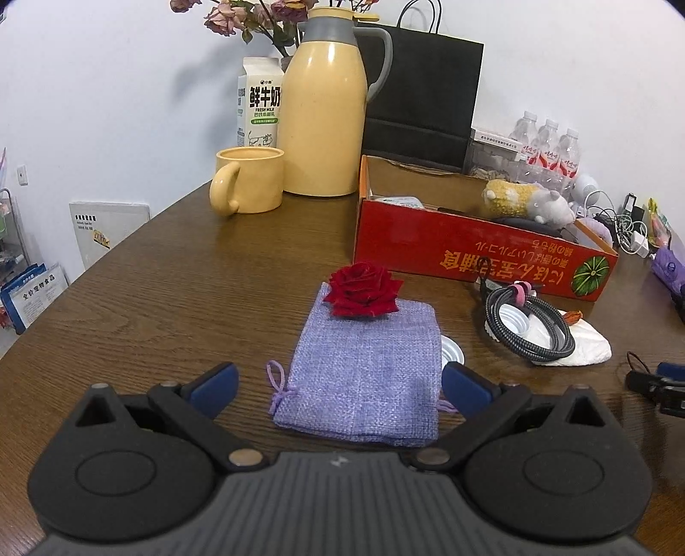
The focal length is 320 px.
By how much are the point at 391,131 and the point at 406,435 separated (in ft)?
1.833

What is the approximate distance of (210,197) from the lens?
34.6cm

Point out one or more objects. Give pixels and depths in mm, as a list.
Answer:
- purple drawstring pouch (364,377): 187 mm
- white cap (452,349): 214 mm
- yellow mug (248,180): 385 mm
- red rose (362,291): 230 mm

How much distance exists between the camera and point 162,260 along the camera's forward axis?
29.8 cm

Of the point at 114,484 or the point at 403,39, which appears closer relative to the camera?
the point at 114,484

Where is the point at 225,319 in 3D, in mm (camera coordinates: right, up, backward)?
(-89, -27, -237)

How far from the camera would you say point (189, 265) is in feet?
0.965

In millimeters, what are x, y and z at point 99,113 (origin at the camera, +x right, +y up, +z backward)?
(-739, 531, -664)

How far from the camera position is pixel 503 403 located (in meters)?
0.079

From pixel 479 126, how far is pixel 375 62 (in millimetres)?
286

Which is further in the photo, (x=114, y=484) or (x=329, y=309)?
(x=329, y=309)

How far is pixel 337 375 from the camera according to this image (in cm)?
18.9

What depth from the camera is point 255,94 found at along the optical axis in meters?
0.482

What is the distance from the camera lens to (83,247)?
931 millimetres

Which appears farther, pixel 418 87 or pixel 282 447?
pixel 418 87

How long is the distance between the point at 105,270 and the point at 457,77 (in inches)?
24.87

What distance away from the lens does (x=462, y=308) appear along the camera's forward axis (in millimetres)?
280

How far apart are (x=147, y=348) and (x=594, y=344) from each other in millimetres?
379
